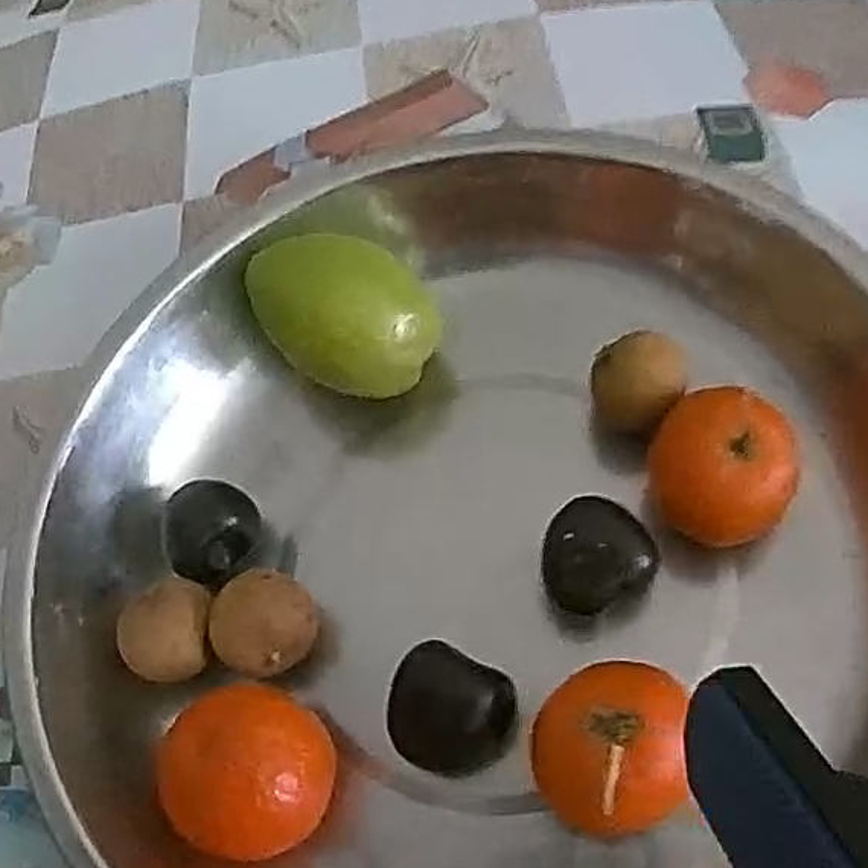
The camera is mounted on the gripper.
**Question:** Tell me if the green mango seen at (341,309) would slide into a 40 mm opening without touching the sides. (Y/N)
**Answer:** N

**Question:** width of the small brown fruit seen at (265,625)? Tell me briefly.
**Answer:** Best guess: 26 mm.

**Question:** Which has the larger depth value, the green mango seen at (341,309) or the orange seen at (248,763)? Tell me briefly.
**Answer:** The green mango, I'd say.

